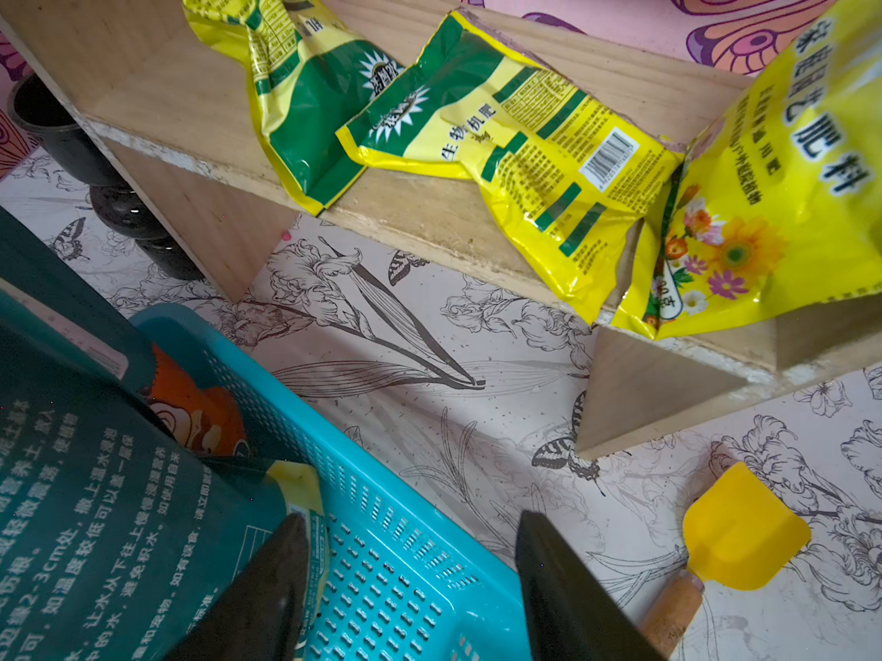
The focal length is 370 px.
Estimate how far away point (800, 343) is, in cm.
14.8
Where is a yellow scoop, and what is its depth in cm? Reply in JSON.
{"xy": [743, 533], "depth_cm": 31.2}
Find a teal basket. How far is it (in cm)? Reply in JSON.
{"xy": [420, 597], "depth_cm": 29.7}
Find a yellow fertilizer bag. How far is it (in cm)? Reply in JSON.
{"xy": [478, 115], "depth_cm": 17.8}
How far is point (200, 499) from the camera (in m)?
0.191
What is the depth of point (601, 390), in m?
0.333
